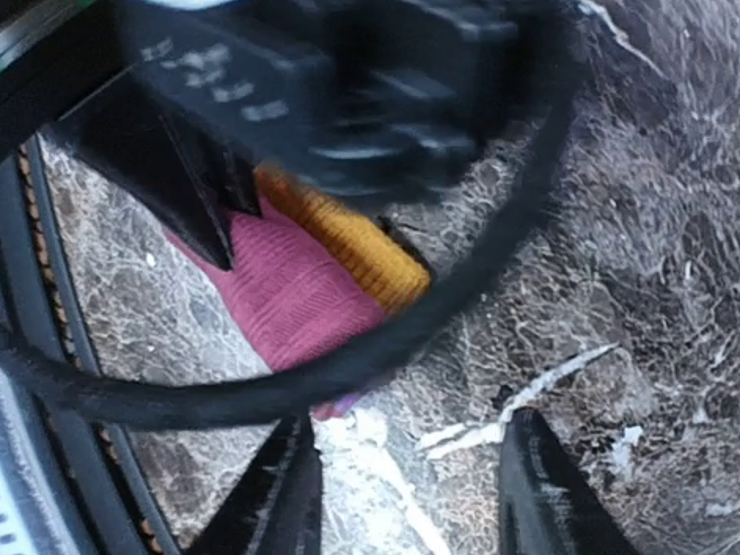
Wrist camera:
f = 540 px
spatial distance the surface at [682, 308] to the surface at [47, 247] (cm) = 25.4
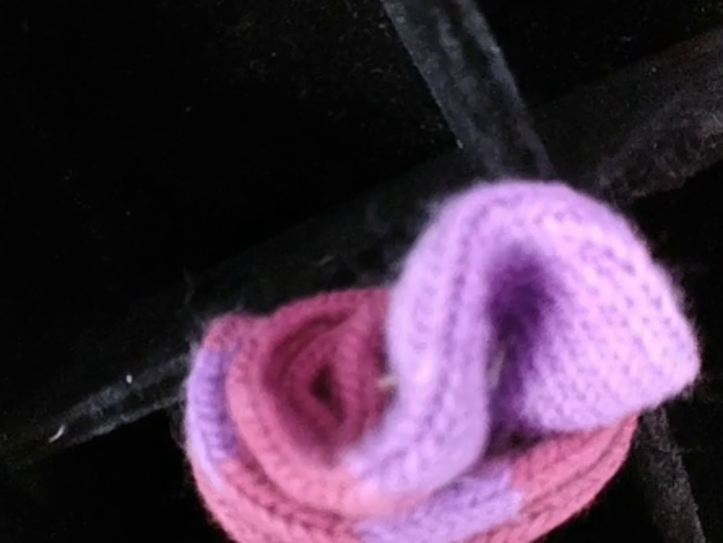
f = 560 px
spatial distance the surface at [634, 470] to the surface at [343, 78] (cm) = 7.6
